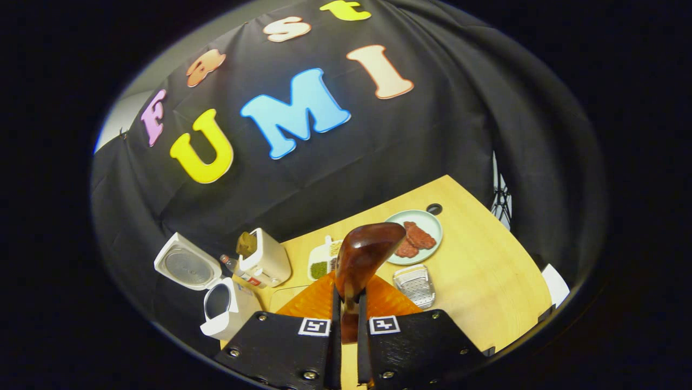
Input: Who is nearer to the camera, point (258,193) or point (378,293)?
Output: point (378,293)
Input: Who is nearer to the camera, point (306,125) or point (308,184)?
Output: point (306,125)
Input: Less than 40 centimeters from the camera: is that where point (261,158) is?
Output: no
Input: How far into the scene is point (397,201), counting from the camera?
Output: 64 centimeters
